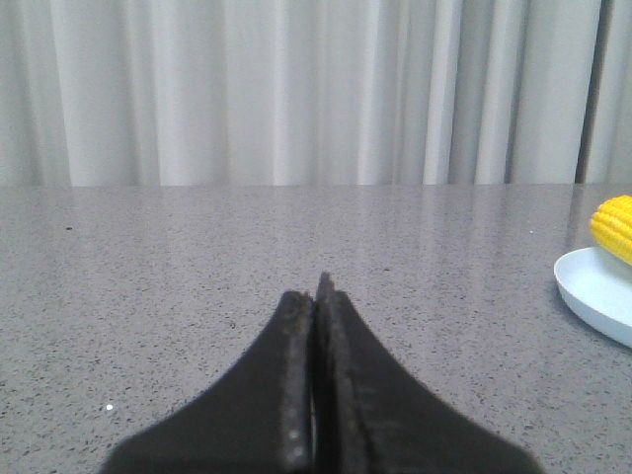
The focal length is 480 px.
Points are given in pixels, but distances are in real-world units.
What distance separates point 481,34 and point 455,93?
0.298ft

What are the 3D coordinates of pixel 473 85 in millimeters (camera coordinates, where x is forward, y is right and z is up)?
(746, 240, 199)

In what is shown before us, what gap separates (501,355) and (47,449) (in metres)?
0.26

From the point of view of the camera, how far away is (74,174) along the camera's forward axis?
73.8cm

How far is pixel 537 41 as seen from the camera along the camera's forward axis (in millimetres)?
739

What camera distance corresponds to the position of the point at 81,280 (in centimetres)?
41.3

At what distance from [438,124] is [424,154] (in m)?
0.05

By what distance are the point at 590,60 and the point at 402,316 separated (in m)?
0.59

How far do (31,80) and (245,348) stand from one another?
2.080 feet

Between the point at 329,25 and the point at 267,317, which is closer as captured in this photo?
the point at 267,317

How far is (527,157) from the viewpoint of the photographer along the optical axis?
0.79 meters

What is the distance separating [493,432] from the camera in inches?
9.55

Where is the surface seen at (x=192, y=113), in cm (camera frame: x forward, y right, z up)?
(72.8, -18.7, 15.3)

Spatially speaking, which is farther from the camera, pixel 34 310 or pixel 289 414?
pixel 34 310

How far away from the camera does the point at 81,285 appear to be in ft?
1.33

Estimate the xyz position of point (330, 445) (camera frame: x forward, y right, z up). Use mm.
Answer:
(81, 2, -38)

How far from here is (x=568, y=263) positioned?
40.6 cm

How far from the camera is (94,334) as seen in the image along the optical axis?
330 mm

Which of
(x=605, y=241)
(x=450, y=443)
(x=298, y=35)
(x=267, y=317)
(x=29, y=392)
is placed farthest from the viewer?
(x=298, y=35)

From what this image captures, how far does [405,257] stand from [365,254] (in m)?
0.04

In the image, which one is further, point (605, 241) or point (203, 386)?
point (605, 241)

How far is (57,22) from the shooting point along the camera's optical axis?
678 mm

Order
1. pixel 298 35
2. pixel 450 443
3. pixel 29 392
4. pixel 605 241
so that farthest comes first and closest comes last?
1. pixel 298 35
2. pixel 605 241
3. pixel 29 392
4. pixel 450 443
